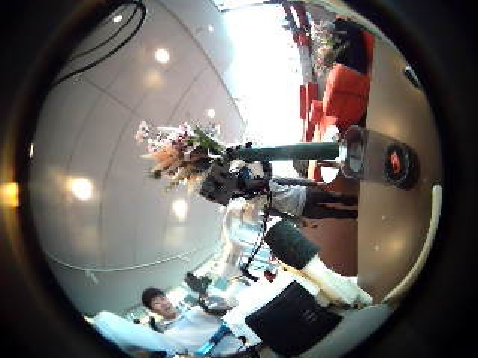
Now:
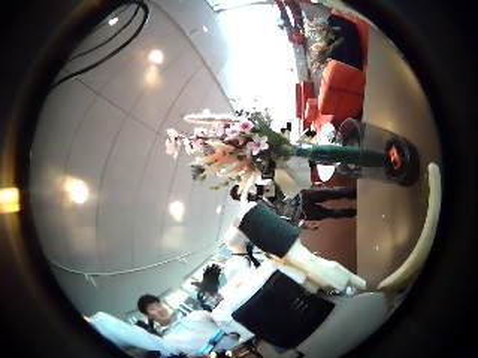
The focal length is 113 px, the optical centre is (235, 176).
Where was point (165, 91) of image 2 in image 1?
[170, 91]
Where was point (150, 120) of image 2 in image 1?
[155, 118]
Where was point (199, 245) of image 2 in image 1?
[201, 244]
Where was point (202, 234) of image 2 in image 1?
[204, 234]
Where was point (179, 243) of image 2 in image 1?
[182, 242]
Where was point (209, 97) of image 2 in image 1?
[214, 97]
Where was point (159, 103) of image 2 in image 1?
[164, 102]
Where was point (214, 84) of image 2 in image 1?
[219, 83]
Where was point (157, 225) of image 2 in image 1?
[160, 224]
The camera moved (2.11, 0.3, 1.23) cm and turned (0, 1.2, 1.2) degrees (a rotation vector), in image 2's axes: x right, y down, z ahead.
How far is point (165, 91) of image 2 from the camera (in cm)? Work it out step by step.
Same point in image 1: (170, 91)
Lens distortion: too large to triangulate
Estimated depth ≈ 143.1 cm
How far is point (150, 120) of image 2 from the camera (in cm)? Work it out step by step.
Same point in image 1: (155, 118)
Lens distortion: too large to triangulate
Estimated depth ≈ 132.3 cm
